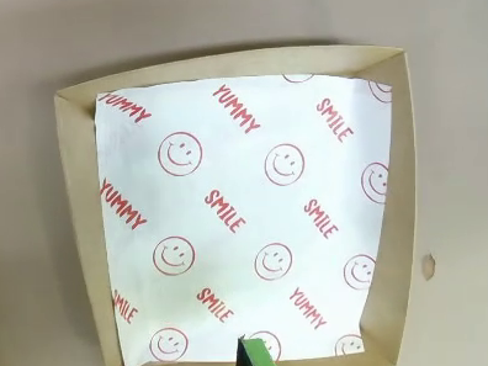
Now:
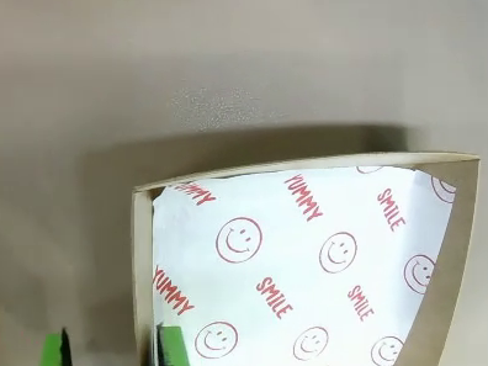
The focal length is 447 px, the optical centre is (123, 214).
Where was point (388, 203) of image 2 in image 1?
[330, 114]
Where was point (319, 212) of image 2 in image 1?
[256, 124]
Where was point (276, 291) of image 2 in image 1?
[226, 204]
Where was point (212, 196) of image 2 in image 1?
[147, 112]
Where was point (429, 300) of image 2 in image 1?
[390, 209]
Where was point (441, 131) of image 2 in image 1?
[382, 44]
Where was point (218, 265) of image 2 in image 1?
[164, 179]
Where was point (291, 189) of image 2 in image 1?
[222, 101]
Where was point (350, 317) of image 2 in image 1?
[312, 233]
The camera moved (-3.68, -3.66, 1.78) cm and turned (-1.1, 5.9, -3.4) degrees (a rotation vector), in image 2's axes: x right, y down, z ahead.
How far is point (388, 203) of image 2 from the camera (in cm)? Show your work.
In image 1: (330, 114)
Lens distortion: too large to triangulate
Depth ≈ 16.1 cm
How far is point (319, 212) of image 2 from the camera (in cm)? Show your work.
In image 1: (256, 124)
Lens distortion: too large to triangulate
Depth ≈ 16.0 cm
